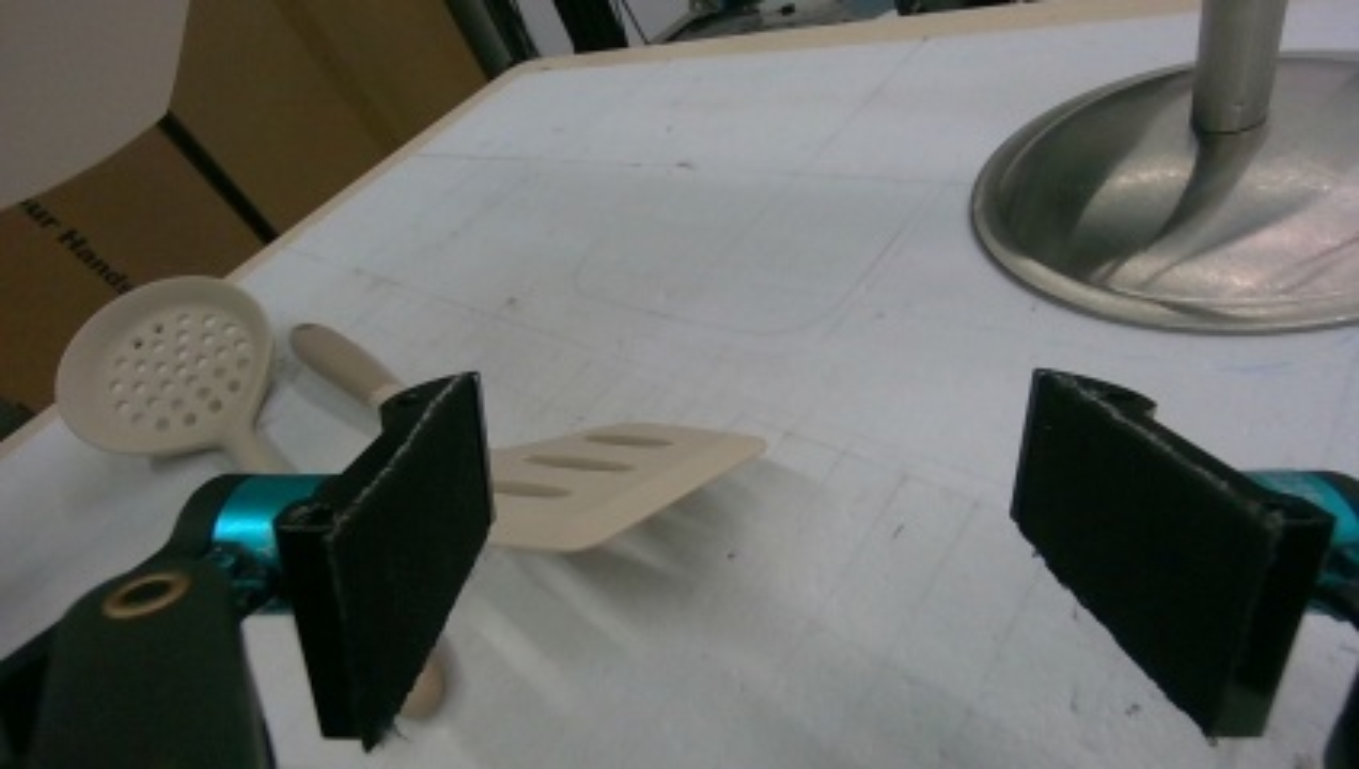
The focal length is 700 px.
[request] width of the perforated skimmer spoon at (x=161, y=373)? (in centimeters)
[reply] 10.5
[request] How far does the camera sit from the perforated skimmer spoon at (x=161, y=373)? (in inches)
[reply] 14.3
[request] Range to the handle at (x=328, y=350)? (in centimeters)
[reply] 33.8
